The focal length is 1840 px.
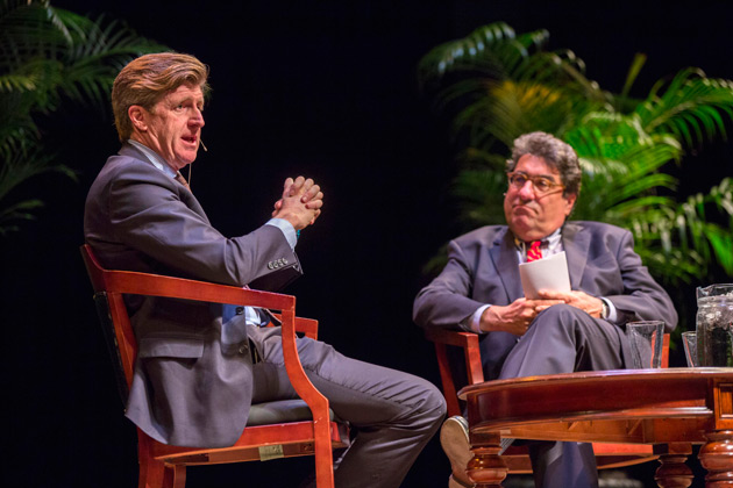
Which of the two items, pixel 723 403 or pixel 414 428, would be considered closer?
pixel 723 403

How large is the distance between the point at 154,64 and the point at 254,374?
0.83 meters

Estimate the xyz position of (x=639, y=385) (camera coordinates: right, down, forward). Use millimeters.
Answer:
(549, 285, 3699)

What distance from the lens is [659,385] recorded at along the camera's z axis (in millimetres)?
3691

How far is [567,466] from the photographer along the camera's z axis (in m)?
4.72

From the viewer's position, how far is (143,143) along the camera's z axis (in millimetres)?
4652

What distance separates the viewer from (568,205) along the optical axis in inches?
258

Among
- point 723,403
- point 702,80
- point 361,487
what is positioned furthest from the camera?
point 702,80

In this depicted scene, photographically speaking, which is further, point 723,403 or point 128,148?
point 128,148

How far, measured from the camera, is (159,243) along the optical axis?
162 inches

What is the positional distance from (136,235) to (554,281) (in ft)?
5.83

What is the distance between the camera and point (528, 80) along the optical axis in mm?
8664

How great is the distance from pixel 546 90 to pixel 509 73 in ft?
1.82

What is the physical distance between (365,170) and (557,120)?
47.7 inches

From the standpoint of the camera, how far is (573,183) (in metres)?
6.48

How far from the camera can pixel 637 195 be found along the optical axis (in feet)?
30.6

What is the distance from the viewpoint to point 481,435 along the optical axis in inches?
165

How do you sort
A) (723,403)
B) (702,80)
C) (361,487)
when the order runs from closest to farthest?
(723,403), (361,487), (702,80)

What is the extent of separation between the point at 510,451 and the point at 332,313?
12.5 feet

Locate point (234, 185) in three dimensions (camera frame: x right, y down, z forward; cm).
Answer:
(-63, -28, 870)

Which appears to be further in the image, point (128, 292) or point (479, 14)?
point (479, 14)

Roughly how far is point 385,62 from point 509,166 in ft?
10.00

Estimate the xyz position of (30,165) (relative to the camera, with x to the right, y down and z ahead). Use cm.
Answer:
(-132, -31, 725)
